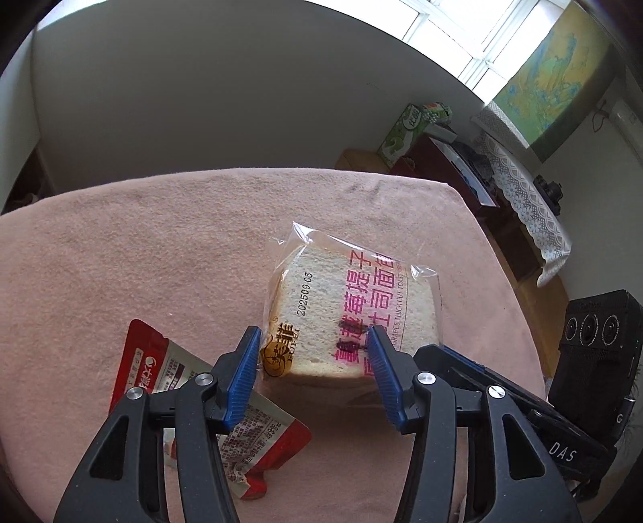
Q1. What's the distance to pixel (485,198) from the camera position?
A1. 668 millimeters.

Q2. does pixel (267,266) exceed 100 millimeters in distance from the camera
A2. Yes.

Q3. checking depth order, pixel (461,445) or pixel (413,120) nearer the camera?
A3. Pixel (461,445).

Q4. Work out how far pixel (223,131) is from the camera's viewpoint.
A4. 563 millimeters.

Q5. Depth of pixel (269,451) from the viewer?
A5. 93 millimeters.

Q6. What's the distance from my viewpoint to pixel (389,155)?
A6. 818 millimeters.

